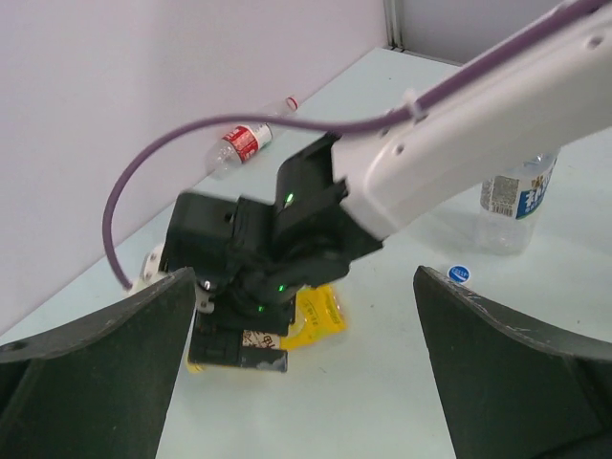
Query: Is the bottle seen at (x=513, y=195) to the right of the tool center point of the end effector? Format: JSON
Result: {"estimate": true}
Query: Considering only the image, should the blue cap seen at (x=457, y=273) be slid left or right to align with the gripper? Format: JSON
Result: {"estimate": "left"}
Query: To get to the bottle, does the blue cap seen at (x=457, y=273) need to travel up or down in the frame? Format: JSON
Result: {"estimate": "up"}
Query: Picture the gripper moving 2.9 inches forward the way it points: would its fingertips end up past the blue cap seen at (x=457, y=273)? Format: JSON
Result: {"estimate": false}
